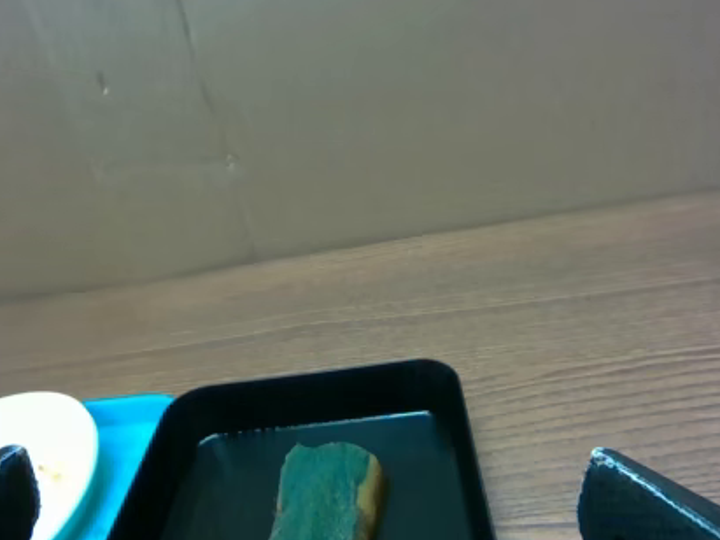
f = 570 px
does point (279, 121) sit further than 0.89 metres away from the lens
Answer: no
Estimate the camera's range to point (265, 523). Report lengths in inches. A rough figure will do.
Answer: 12 inches
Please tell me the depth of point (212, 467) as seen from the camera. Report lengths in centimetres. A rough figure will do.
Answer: 35 centimetres
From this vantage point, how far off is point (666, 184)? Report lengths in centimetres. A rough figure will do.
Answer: 61 centimetres
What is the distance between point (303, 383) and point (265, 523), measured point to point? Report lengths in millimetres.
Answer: 88 millimetres
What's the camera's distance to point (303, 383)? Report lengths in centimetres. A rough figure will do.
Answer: 36 centimetres
